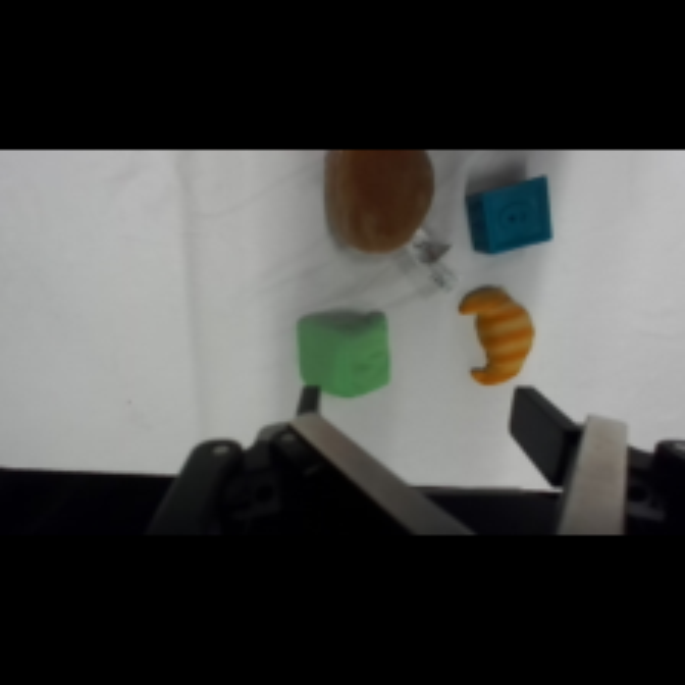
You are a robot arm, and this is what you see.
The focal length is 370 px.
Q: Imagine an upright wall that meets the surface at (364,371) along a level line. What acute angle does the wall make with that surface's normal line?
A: 34°
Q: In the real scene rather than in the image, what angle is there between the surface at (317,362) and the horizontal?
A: 36°
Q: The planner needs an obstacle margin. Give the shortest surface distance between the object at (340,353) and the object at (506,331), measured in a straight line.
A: 77 mm
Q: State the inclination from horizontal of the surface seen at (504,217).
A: 3°
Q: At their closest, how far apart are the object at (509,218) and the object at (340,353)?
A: 109 mm
